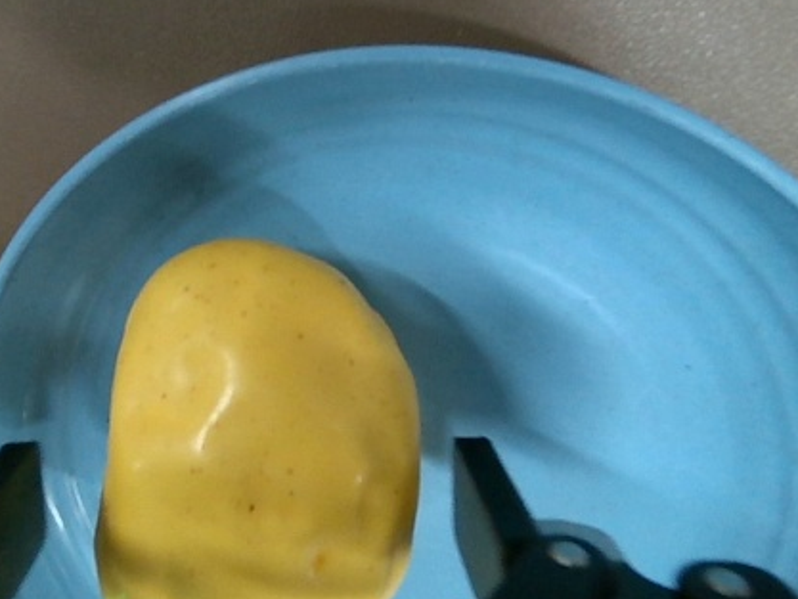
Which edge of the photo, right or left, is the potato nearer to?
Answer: Left
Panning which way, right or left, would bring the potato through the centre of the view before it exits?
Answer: Left
